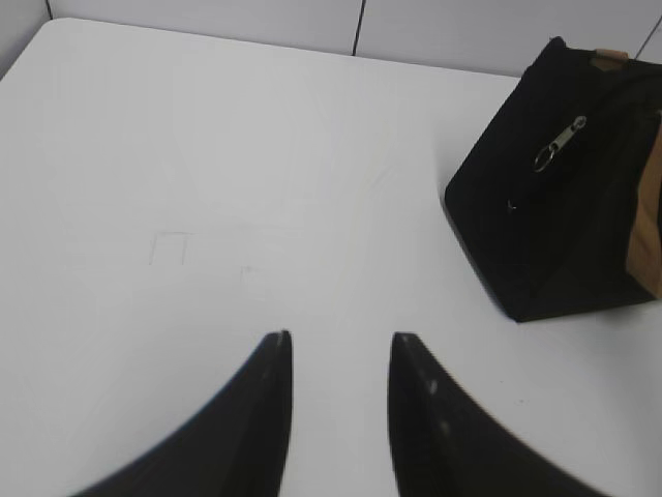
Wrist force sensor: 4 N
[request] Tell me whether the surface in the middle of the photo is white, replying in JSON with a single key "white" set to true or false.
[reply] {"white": true}
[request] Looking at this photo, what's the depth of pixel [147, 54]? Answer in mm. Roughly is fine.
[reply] approx. 619 millimeters
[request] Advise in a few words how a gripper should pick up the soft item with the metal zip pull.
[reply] Pinch a fabric edge gently
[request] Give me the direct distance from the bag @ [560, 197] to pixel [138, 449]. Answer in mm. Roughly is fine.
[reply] approx. 325 millimeters
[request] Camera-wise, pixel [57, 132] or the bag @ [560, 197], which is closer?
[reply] the bag @ [560, 197]
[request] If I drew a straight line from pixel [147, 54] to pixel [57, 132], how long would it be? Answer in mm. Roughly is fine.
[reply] approx. 170 millimeters
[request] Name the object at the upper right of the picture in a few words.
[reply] a black fabric bag
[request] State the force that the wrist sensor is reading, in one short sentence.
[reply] The wrist force sensor reads 4 N.
